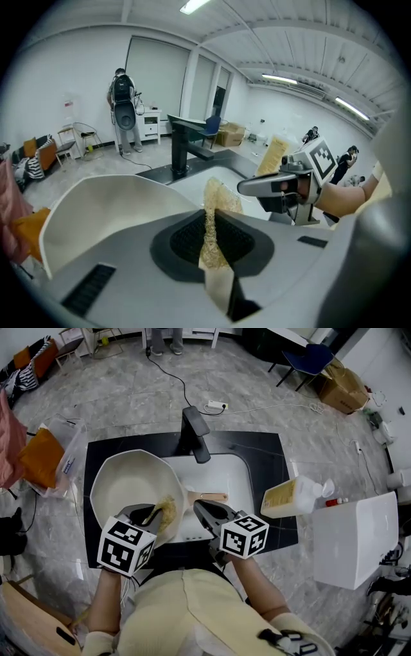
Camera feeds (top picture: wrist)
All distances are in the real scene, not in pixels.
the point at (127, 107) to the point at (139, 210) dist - 1717 mm
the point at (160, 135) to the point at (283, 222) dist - 2941 mm
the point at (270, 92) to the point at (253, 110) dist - 1062 mm
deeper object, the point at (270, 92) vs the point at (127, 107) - the point at (270, 92)
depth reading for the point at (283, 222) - 252 mm
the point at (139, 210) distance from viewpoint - 208 mm
